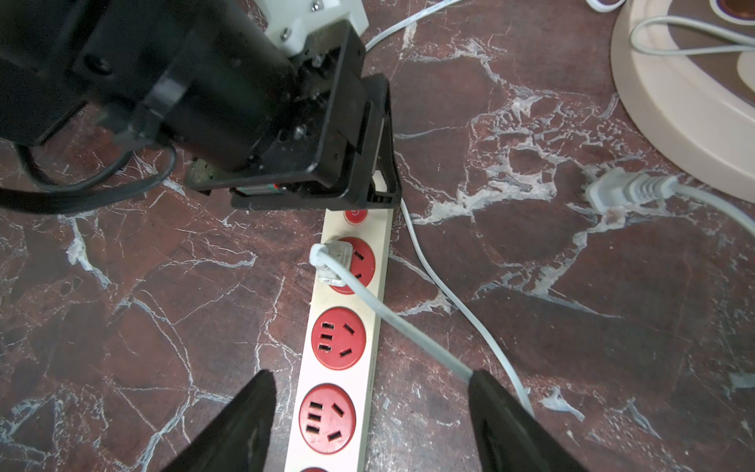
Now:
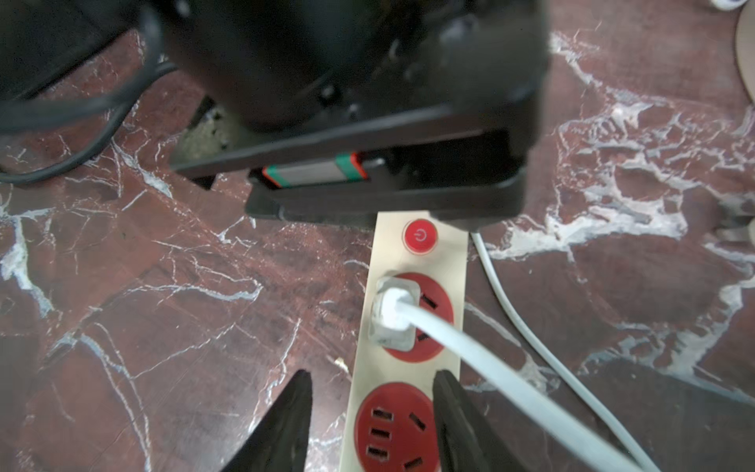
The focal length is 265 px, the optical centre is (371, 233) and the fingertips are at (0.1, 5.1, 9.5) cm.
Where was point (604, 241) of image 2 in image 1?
[497, 206]
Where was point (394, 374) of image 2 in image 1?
[336, 302]
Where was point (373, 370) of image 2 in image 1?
[324, 300]
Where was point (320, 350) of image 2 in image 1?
[299, 296]
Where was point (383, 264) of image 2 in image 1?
[330, 233]
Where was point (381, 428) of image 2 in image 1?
[327, 333]
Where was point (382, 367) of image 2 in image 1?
[329, 298]
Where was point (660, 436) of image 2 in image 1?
[521, 334]
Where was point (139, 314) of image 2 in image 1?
[172, 282]
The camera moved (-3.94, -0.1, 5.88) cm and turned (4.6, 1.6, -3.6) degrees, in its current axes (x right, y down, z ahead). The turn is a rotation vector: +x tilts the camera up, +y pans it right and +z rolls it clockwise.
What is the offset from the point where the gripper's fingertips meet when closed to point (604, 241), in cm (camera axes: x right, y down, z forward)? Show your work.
Match in image 1: (497, 206)
Lens distortion: small
Without the rotation = (497, 206) rotated by (-4.6, -1.6, 3.6) degrees = (488, 235)
Disparity in x = 488 - 604 = -116 px
Pixels from centre = 488 - 371 = 117 px
Depth = (focal length × move right - pixels from centre × move ahead) / disparity = (265 × (-3.94) - 117 × 5.88) / (-116) = (-1044.1 - 687.96) / (-116) = -1732.06 / (-116) = 14.9 cm
Right of the camera = (x - centre x) × depth / focal length = (604 - 371) × 14.9 / 265 = 13.1 cm
Down from the camera = (y - centre y) × depth / focal length = (241 - 233) × 14.9 / 265 = 0.4 cm
Offset = (right, down, depth) - fingertips = (13.1, 0.4, 14.9) - (0.1, 5.1, 9.5) = (13.0, -4.7, 5.4) cm
Between the fingers? no
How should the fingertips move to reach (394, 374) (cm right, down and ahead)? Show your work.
Match in image 1: (336, 302)
Lens distortion: small
Without the rotation = (336, 302) rotated by (-4.6, -1.6, 3.6) degrees = (322, 323)
Disparity in x = 322 - 394 = -72 px
Pixels from centre = 322 - 371 = -49 px
Depth = (focal length × move right - pixels from centre × move ahead) / disparity = (265 × (-3.94) - (-49) × 5.88) / (-72) = (-1044.1 - (-288.12)) / (-72) = -755.98 / (-72) = 10.5 cm
Right of the camera ≈ 0.9 cm
Down from the camera ≈ 5.1 cm
Offset = (right, down, depth) - fingertips = (0.9, 5.1, 10.5) - (0.1, 5.1, 9.5) = (0.8, 0.0, 1.0) cm
Between the fingers? maybe
